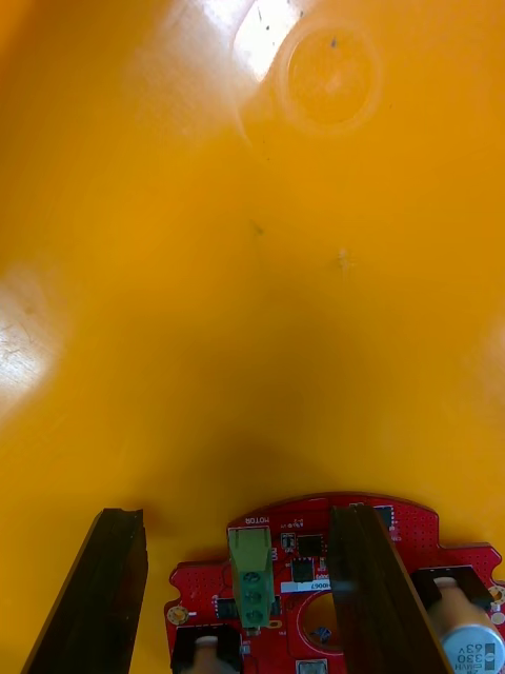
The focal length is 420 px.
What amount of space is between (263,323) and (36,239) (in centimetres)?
5.0

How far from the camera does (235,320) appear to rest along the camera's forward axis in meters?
0.089

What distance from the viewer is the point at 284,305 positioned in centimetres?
8.8

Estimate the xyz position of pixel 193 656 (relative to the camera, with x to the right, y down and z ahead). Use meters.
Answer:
(-0.012, 0.082, 0.102)

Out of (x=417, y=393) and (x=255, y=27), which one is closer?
(x=255, y=27)

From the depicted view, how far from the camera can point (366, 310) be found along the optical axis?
88 millimetres

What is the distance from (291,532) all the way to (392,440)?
35 mm

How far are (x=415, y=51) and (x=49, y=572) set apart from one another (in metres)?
0.149

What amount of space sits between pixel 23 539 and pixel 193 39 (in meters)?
0.124

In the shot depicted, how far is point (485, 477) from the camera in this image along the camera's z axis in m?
0.101

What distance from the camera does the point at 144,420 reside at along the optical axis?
9.7cm

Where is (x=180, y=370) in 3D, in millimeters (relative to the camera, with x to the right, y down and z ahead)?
(-14, 10, 93)

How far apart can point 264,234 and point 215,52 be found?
0.109ft

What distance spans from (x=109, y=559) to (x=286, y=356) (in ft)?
0.184

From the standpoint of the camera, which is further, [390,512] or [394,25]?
[390,512]

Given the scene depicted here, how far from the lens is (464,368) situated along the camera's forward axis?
92mm

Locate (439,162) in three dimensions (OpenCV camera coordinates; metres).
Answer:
(0.038, -0.031, 0.078)

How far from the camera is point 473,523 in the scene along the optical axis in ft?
0.347

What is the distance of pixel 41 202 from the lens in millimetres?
81

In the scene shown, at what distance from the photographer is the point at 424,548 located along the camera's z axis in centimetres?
10.5

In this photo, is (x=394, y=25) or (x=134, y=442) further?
(x=134, y=442)
